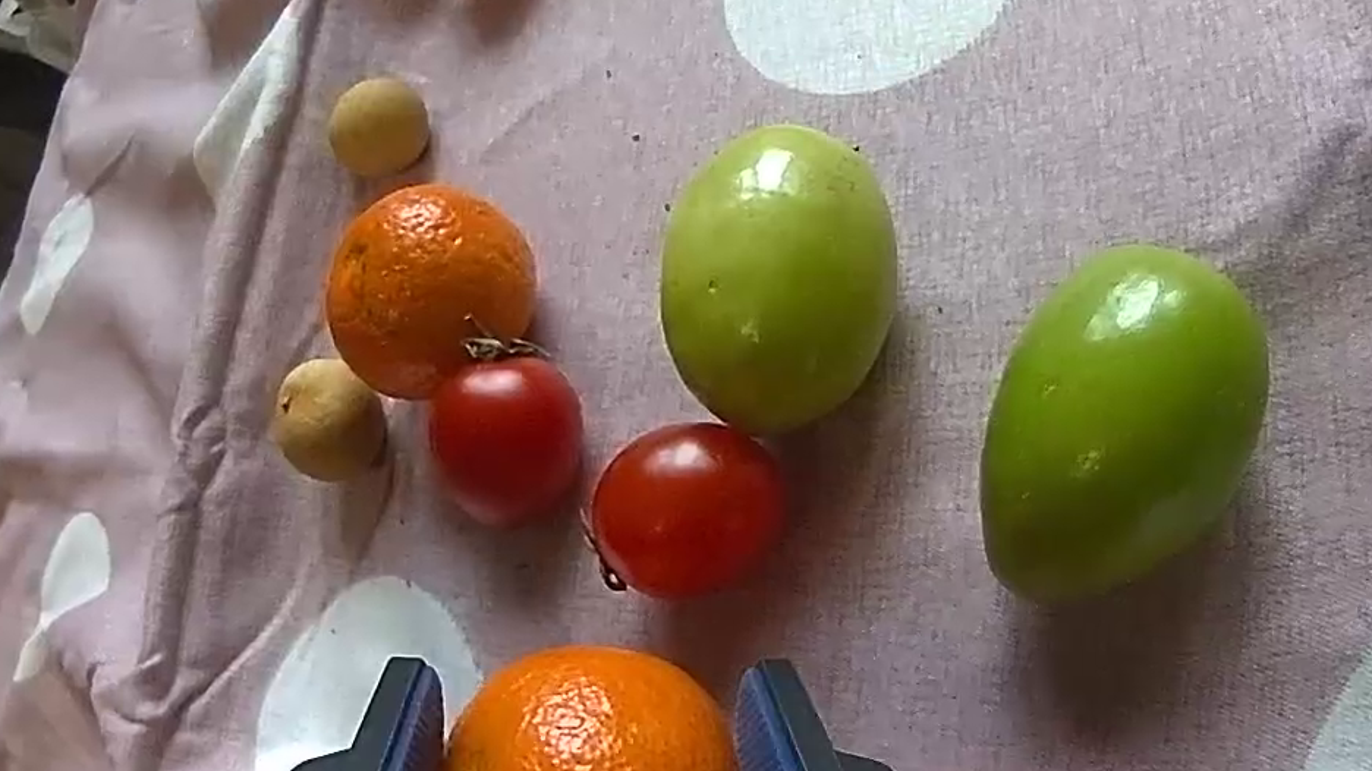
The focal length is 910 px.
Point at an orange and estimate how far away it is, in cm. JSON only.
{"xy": [433, 268], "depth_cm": 15.9}
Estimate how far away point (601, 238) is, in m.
0.180
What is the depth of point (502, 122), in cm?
20.8
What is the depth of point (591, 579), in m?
0.160
